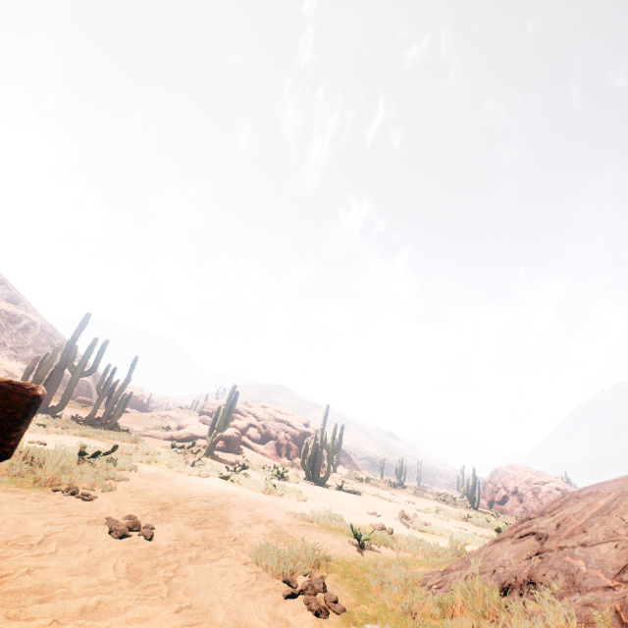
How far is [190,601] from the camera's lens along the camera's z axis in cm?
253

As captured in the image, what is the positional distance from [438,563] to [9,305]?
60.0 metres

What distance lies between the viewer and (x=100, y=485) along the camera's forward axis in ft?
17.5

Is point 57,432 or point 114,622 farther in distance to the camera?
point 57,432

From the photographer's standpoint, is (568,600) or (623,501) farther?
(623,501)

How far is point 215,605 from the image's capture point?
2.55 m

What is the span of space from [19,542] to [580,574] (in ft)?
16.3

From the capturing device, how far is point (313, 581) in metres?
3.35

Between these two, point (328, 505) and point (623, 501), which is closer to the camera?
point (623, 501)

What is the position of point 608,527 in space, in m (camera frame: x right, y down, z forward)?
(2.76, 2.00, 2.94)

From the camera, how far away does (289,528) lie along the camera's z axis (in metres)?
5.68

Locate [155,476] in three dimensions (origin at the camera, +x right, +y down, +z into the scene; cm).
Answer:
(-384, 394, 761)

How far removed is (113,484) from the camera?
544cm

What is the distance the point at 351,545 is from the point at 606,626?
164 inches

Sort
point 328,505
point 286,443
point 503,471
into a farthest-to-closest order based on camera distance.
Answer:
1. point 503,471
2. point 286,443
3. point 328,505

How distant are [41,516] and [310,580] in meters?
3.10

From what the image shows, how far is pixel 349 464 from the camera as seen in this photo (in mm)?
43969

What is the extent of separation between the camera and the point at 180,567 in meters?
3.12

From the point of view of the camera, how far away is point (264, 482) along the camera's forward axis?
8.88 meters

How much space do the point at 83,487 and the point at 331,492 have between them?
418 inches

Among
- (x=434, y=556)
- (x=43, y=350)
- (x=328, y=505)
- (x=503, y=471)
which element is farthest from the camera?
(x=43, y=350)

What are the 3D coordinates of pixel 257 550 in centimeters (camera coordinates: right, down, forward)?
(-71, 298, 395)

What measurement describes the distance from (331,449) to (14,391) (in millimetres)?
16515
